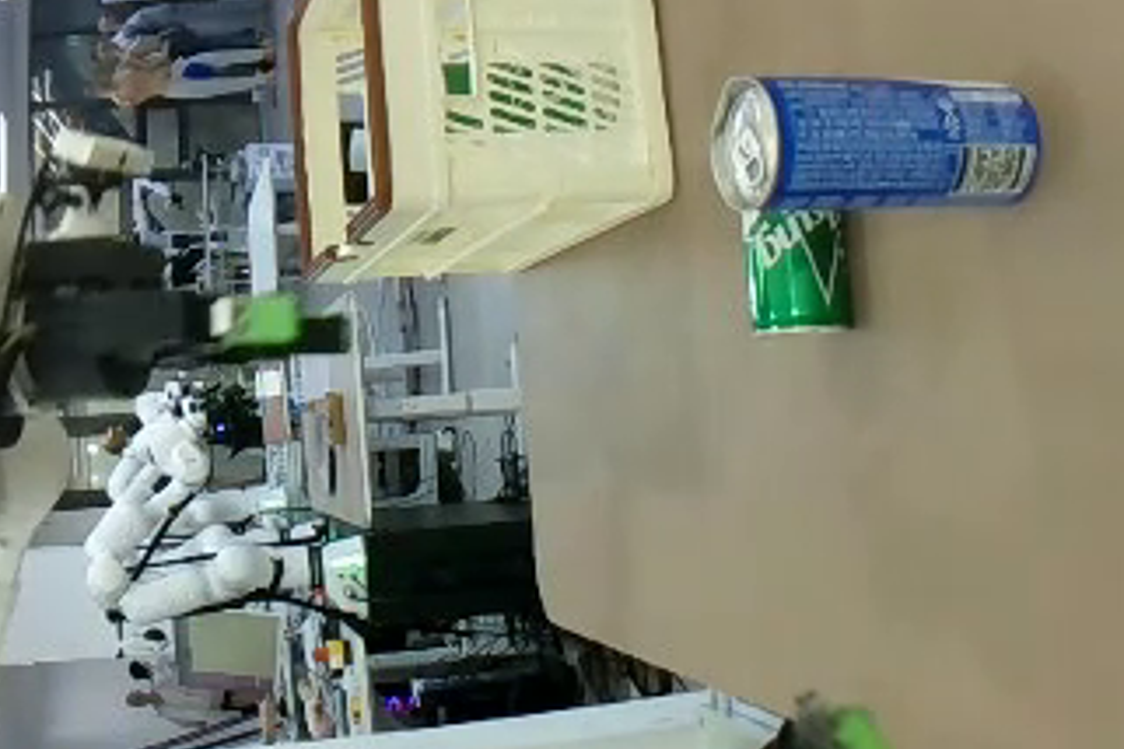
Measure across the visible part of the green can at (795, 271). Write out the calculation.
Physical size ≈ 5.1 cm
Edge pixels: (746, 276), (844, 267)
Size in the image = √((844 − 746)² + (276 − 267)²) = 98 px
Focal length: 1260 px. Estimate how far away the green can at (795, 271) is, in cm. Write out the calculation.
Depth = focal length × physical size / size in the image = 1260 × 5.1 / 98 = 65.6 cm
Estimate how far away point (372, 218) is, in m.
0.819
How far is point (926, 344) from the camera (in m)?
0.580
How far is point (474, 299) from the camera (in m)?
4.723
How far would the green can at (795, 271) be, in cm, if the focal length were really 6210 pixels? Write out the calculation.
Depth = focal length × physical size / size in the image = 6210 × 5.1 / 98 = 323.2 cm
